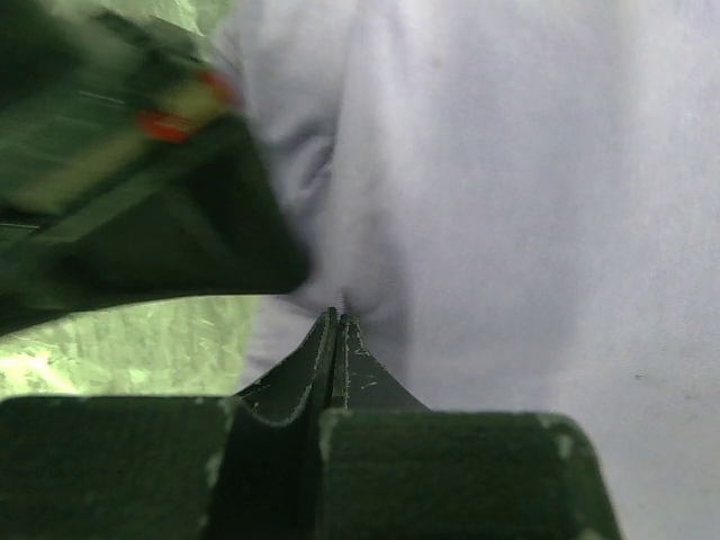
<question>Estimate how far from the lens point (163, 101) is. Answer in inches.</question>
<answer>3.5 in</answer>
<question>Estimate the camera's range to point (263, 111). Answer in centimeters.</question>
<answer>19.0 cm</answer>
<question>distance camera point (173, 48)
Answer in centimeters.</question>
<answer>9.0 cm</answer>
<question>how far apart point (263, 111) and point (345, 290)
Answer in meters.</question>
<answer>0.085 m</answer>
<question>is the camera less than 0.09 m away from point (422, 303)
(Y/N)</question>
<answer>N</answer>
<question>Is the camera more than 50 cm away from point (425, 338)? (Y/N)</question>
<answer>N</answer>
